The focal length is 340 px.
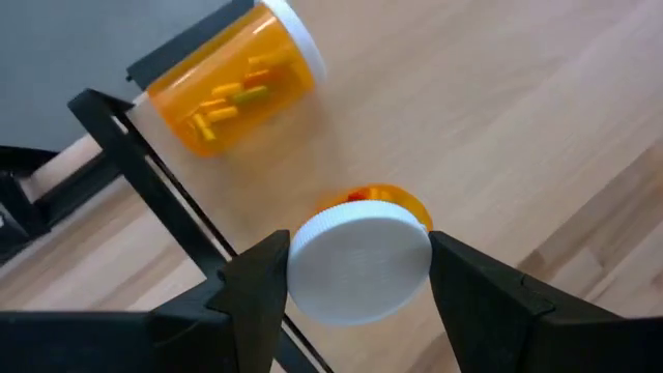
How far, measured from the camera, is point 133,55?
1032 millimetres

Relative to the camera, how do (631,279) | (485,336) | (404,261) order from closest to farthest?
(485,336) → (404,261) → (631,279)

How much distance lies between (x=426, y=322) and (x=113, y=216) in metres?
0.273

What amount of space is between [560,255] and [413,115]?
299 mm

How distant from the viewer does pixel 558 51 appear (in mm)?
202

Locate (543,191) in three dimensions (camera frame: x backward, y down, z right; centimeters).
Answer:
(-20.1, 0.1, 12.6)

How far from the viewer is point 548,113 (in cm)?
20.1

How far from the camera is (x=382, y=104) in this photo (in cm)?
18.6

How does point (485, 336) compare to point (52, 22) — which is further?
point (52, 22)

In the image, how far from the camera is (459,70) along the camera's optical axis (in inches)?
7.56

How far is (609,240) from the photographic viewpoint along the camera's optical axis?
37.9 centimetres

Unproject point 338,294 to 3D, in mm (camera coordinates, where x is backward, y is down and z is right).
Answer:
(-102, 32, 1)

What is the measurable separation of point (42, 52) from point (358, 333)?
1.300m

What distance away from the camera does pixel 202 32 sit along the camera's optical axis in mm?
569

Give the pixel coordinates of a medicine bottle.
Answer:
[378,197]

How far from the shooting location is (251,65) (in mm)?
148

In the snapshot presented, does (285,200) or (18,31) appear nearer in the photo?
(285,200)

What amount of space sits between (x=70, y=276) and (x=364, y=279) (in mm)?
309
